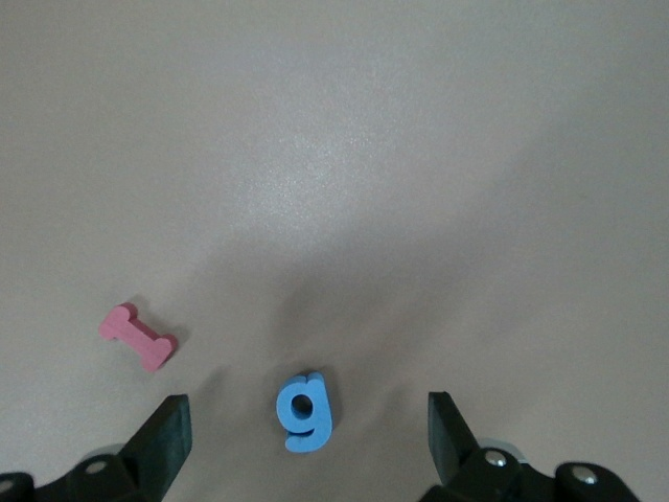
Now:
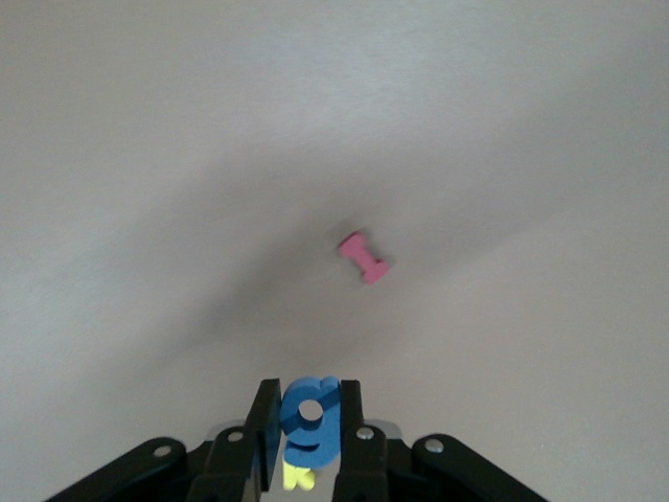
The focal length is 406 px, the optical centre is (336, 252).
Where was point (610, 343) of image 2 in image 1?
[529, 389]
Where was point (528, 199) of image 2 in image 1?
[353, 214]
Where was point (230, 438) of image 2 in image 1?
on the gripper
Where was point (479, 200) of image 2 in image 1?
[288, 226]
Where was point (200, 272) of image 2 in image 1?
out of view
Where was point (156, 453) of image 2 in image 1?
on the gripper
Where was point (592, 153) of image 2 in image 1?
[418, 143]
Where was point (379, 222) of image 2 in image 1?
[164, 277]
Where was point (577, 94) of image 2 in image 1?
[376, 78]
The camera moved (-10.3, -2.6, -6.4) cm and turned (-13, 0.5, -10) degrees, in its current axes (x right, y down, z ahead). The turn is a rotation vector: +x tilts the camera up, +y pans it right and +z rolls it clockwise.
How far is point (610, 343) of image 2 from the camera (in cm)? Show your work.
Same point in image 1: (529, 389)
Lens distortion: small
Corrected for the turn = (529, 389) rotated by (13, -0.5, 10) degrees = (497, 321)
Disparity in x = 497 - 610 = -113 px
Pixels from centre = 497 - 336 = 161 px
Depth = (focal length * move right - pixels from centre * move ahead) / disparity = (406 * (-10.3) - 161 * (-6.4)) / (-113) = (-4181.8 - (-1030.4)) / (-113) = -3151.4 / (-113) = 27.9 cm
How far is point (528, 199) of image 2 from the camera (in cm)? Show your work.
Same point in image 1: (353, 214)
Lens distortion: small
Corrected for the turn = (353, 214) rotated by (13, -0.5, 10) degrees = (365, 121)
Disparity in x = 365 - 528 = -163 px
Pixels from centre = 365 - 336 = 29 px
Depth = (focal length * move right - pixels from centre * move ahead) / disparity = (406 * (-10.3) - 29 * (-6.4)) / (-163) = (-4181.8 - (-185.6)) / (-163) = -3996.2 / (-163) = 24.5 cm
